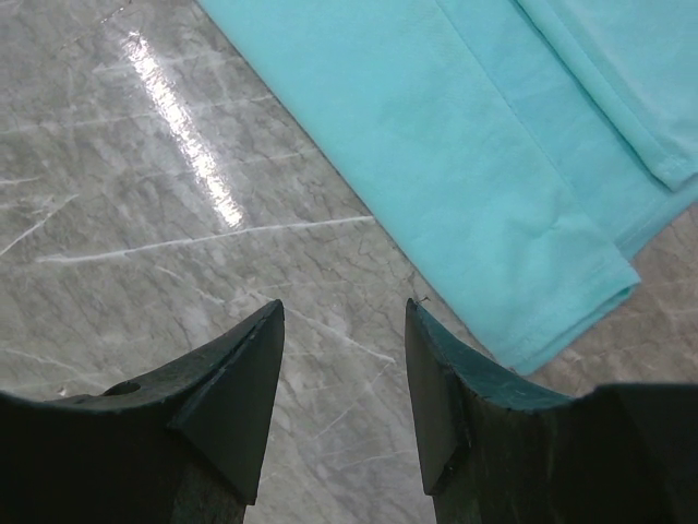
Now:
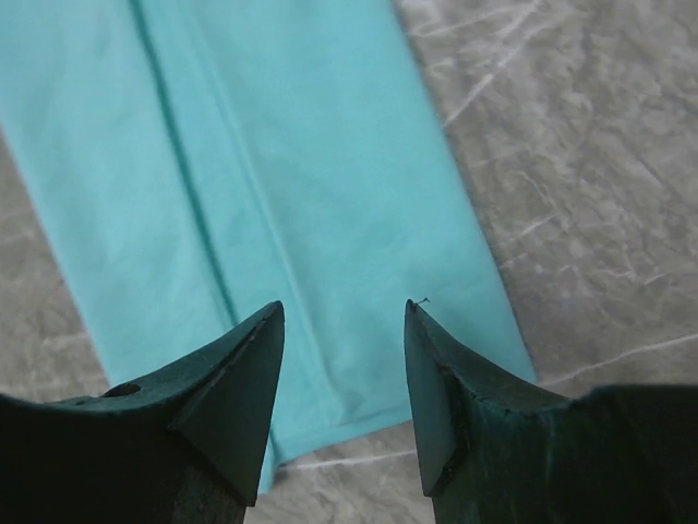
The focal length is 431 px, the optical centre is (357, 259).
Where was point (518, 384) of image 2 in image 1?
on the gripper
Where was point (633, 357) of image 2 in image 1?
out of view
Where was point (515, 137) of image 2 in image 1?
out of view
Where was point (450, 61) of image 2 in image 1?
out of view
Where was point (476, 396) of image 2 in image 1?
on the gripper
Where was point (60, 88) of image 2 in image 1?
out of view
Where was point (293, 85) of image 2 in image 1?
out of view
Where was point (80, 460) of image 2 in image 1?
on the gripper
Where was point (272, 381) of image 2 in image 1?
on the gripper
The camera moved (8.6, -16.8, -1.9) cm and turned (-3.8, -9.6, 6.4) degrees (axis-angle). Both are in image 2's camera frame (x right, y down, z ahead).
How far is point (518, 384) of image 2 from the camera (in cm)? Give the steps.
Same point in image 1: it moves with the camera, so can't triangulate
Depth ≈ 7.9 cm
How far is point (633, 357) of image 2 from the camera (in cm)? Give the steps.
Same point in image 1: out of view, so can't triangulate
Depth ≈ 20.3 cm
